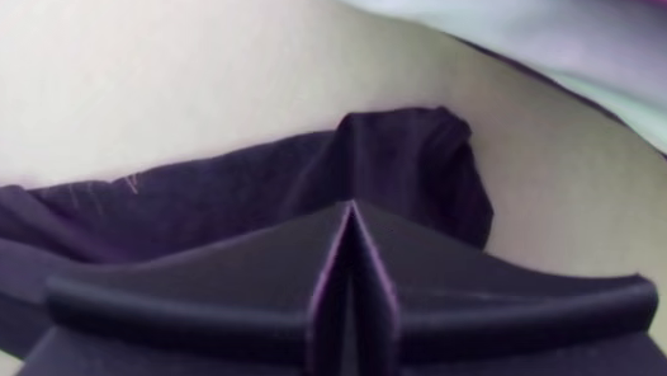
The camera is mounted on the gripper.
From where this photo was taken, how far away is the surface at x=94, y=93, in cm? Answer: 28
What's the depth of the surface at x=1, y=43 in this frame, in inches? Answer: 12
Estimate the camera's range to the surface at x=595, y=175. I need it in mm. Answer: 205
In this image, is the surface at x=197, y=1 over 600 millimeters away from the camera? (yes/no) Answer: no
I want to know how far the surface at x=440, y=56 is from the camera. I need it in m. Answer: 0.22
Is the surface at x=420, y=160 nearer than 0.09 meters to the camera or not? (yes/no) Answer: no
